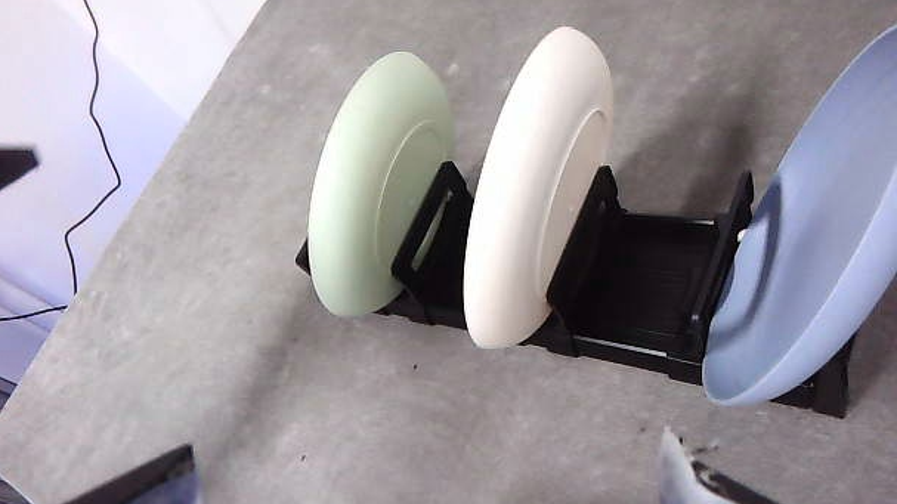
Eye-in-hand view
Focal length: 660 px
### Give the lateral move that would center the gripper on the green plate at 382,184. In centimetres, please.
The lateral offset of the green plate at 382,184 from the gripper fingertips is 3.5 cm to the left.

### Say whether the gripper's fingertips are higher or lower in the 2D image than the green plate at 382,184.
The gripper's fingertips are lower in the 2D image.

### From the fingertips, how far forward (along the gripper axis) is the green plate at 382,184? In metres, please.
Only counting the approach direction, the green plate at 382,184 is forward of the fingertip plane by 0.337 m.

